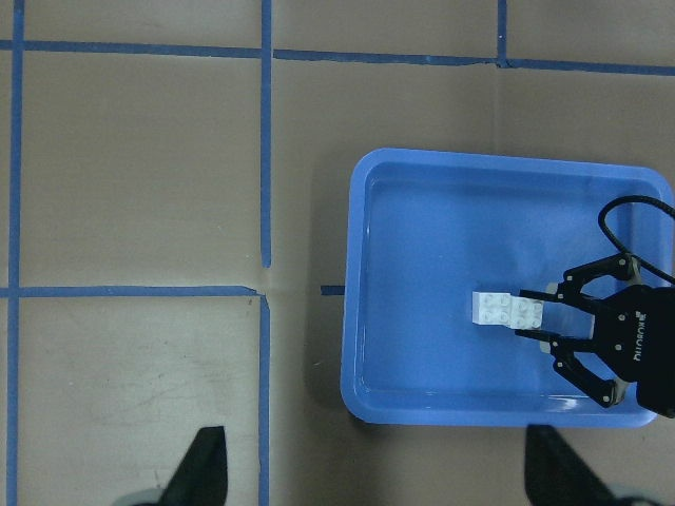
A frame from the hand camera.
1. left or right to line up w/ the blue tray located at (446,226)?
right
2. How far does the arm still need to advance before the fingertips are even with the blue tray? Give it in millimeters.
356 mm
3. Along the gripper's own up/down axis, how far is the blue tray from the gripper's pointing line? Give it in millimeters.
up 48 mm
